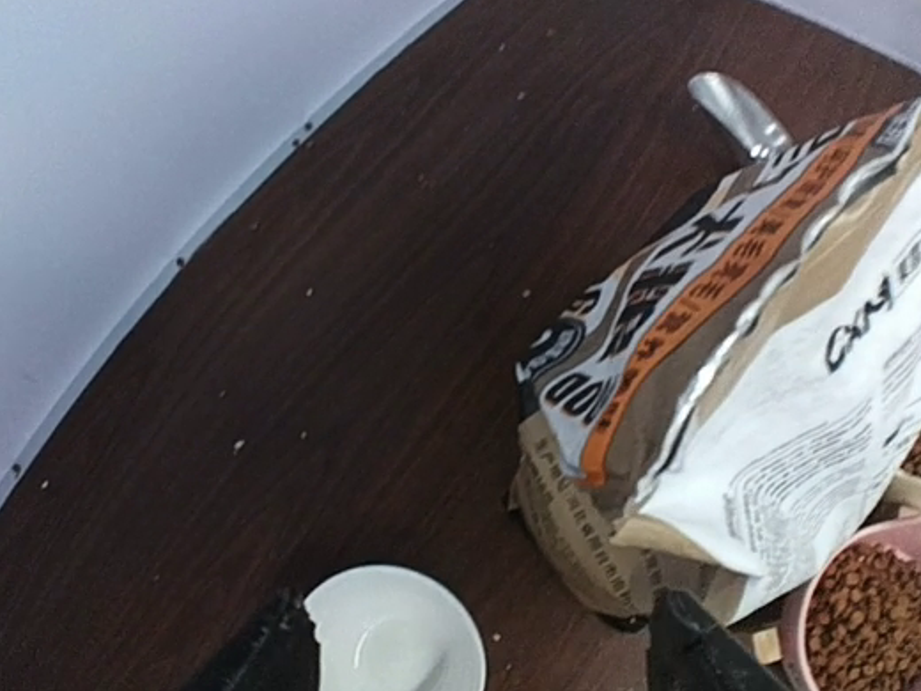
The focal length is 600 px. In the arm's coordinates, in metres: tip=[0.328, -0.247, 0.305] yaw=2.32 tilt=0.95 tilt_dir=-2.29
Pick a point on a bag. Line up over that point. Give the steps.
Bag: at (734, 394)
Going straight down, the gripper lands at: (540, 627)
Gap right in the picture ≈ 0.062 m
Gap up in the picture ≈ 0.057 m
Picture right, in the arm's axes = (cos(yaw), sin(yaw)) = (cos(2.32), sin(2.32)) = (-0.681, 0.732)
Picture up, in the arm's axes = (-sin(yaw), cos(yaw)) = (-0.732, -0.681)
Move = gap right * picture right + gap up * picture up = 0.062 * (-0.681, 0.732) + 0.057 * (-0.732, -0.681) = (-0.084, 0.007) m
Goal = tip + move = (0.328, -0.247) + (-0.084, 0.007) = (0.244, -0.240) m
Distance to move = sqrt((-0.084)^2 + 0.007^2) = 0.084 m
Lined up before moving (within 0.02 m)? 0.084 >= 0.02, so no
